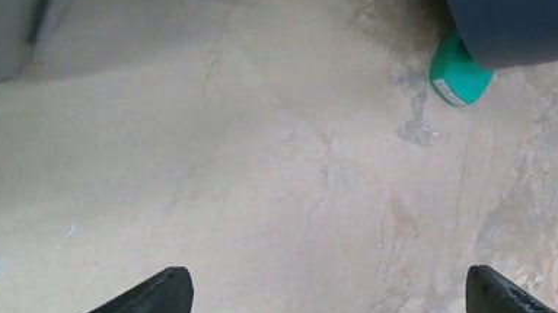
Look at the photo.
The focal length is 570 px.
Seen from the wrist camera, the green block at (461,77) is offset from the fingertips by 8 cm to the right.
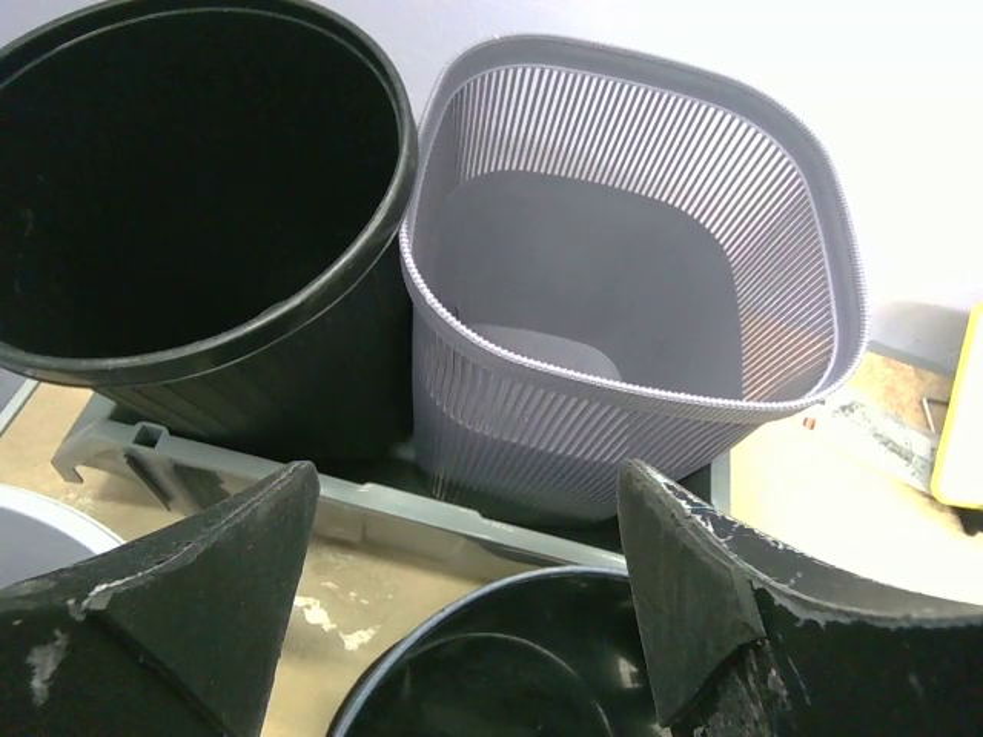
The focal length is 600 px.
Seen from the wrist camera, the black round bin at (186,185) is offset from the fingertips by 20 cm to the left.
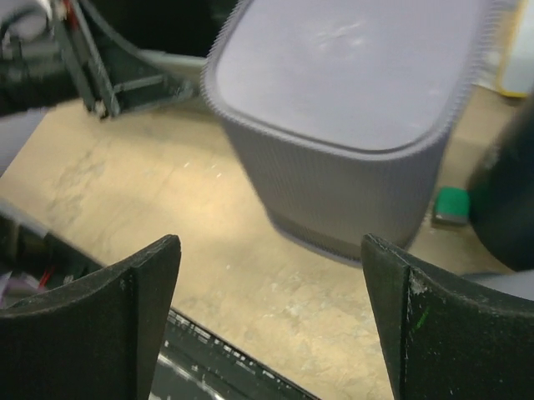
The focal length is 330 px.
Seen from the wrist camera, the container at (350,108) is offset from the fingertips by 6 cm to the right.
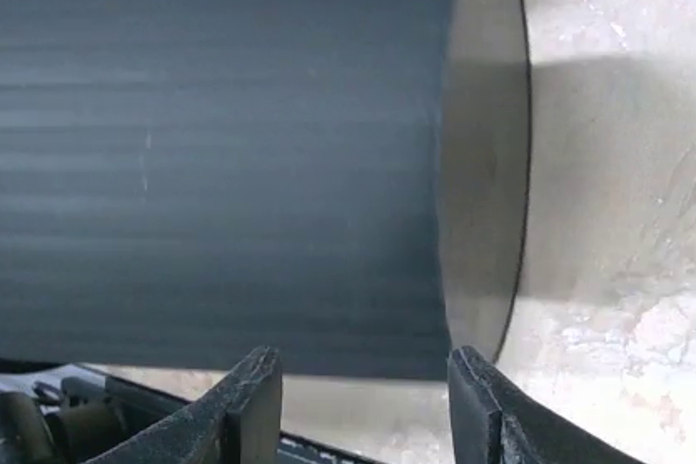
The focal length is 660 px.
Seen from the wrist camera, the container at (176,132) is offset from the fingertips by 6 cm to the left.
